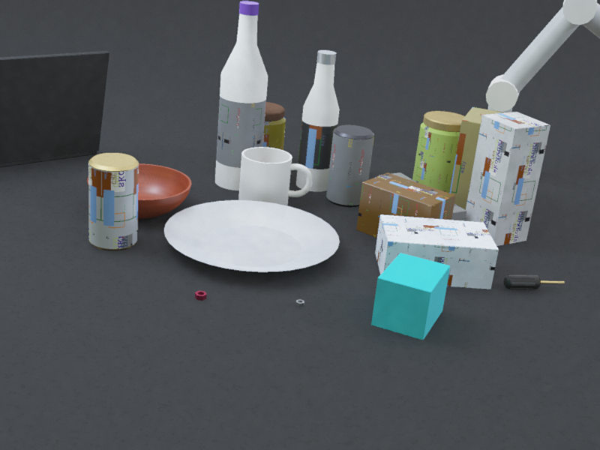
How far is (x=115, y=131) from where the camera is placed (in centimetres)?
168.9

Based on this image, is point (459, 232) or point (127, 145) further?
point (127, 145)

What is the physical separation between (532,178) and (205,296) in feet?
1.783

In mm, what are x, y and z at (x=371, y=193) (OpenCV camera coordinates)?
(107, -47, 1311)

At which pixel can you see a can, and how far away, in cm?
(349, 164), 140.1 cm

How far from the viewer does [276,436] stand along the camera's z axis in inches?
33.64

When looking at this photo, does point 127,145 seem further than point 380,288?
Yes

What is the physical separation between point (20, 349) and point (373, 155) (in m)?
0.908

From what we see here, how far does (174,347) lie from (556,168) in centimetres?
101.5

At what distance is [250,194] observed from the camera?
4.538 ft

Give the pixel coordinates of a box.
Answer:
[506, 175]

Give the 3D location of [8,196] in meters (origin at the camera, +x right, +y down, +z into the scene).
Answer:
(-0.447, -0.043, 1.345)

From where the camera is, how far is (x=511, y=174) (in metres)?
1.293

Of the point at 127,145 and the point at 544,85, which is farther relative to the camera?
the point at 544,85

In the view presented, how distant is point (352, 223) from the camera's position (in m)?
1.370

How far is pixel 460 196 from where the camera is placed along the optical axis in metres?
1.411

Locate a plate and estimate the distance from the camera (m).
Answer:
[251, 235], 1.282 m

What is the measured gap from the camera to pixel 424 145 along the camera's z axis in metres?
1.485

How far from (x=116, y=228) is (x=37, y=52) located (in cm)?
121.1

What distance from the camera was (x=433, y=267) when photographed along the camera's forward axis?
1.091 m
